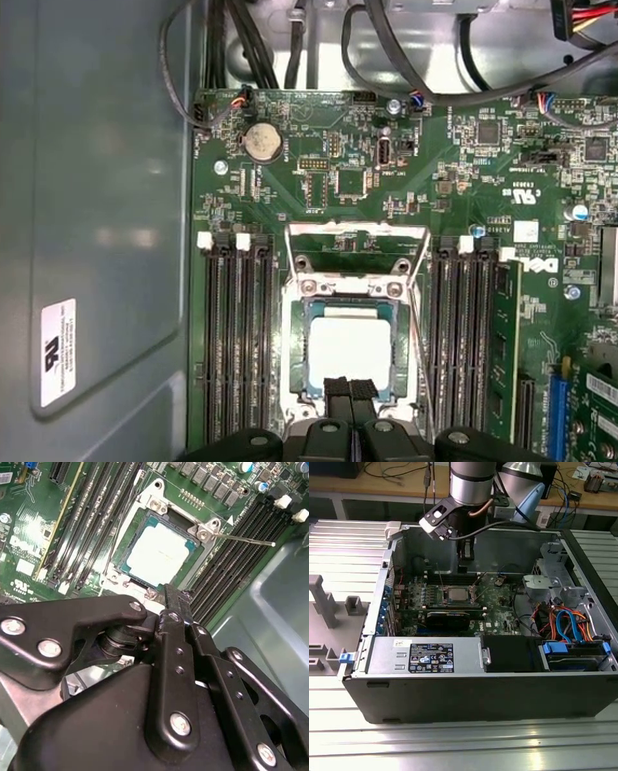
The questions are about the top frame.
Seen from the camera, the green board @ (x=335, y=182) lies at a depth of 23.6 centimetres.
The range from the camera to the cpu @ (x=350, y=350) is 22.8 centimetres.
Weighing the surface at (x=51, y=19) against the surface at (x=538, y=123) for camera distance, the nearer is the surface at (x=51, y=19).
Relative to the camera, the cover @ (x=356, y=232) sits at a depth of 23.4 centimetres.
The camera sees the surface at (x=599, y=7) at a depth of 18.1 centimetres.
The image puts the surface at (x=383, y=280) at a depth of 22.5 centimetres.
